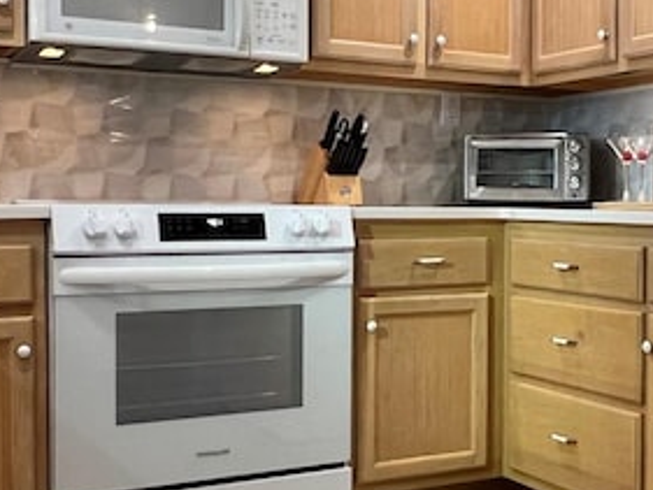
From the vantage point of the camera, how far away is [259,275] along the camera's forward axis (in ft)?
9.62

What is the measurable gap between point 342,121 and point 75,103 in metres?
0.86

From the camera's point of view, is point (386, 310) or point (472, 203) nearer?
point (386, 310)

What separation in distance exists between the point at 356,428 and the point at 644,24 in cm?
149

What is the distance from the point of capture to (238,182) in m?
3.55

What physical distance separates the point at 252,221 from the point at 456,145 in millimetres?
1210

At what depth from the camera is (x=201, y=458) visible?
2895 millimetres

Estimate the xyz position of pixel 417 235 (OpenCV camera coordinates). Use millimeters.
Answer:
(276, -28, 3159)

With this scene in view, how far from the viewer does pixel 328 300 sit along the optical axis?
9.93 feet

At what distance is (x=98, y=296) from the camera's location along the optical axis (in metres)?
2.79

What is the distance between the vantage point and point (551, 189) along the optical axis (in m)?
3.45

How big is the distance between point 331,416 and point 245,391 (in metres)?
0.27

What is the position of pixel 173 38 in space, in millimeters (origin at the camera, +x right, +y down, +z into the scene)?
(-436, -600, 3114)

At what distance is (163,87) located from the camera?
3.46m

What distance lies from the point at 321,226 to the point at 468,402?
741 millimetres

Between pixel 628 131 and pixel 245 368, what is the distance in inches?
62.7

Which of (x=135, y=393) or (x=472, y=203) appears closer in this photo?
(x=135, y=393)

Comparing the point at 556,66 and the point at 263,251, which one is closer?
the point at 263,251

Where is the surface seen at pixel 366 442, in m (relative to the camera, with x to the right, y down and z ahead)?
(0.12, 0.58, 3.11)

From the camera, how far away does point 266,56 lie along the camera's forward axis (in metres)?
3.22

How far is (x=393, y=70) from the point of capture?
11.4ft
